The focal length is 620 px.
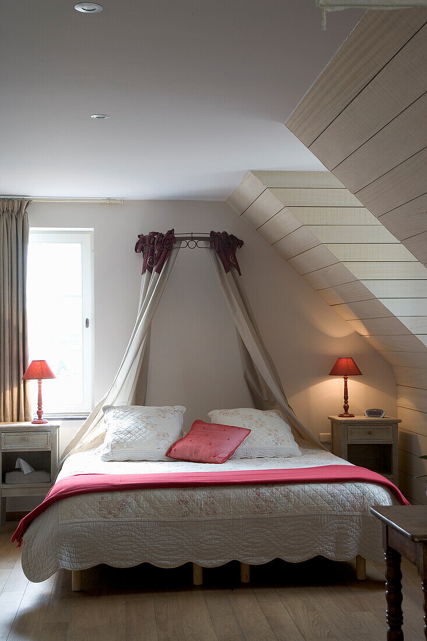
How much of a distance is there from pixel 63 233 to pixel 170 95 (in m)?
2.44

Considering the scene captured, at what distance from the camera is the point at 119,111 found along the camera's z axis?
3.03 metres

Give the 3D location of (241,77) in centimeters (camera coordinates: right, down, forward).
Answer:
(12, -104, 265)

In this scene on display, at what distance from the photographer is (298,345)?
5.06 meters

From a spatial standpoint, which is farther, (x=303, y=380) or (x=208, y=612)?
(x=303, y=380)

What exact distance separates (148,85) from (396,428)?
10.4 feet

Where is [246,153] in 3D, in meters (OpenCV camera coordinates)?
(0.20, -1.01, 3.75)

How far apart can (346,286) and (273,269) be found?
0.85m

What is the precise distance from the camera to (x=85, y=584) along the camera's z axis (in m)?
3.41

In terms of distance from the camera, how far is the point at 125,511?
3.23 meters

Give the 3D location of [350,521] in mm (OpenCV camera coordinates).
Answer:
(743, 1088, 3334)

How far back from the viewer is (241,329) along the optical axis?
4.59 metres

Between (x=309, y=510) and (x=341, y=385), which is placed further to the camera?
(x=341, y=385)

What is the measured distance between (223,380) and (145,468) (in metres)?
1.37

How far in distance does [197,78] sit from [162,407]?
2437 millimetres

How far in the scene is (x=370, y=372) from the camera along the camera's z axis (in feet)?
16.7

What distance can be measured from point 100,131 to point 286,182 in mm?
1325

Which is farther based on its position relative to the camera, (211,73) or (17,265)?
(17,265)

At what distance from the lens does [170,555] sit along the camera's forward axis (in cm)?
325

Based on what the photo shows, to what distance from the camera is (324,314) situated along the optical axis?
201 inches

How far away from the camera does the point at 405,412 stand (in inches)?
193

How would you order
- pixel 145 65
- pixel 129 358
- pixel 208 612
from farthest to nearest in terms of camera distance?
pixel 129 358, pixel 208 612, pixel 145 65

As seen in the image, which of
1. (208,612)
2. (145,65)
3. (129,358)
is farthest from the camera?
(129,358)
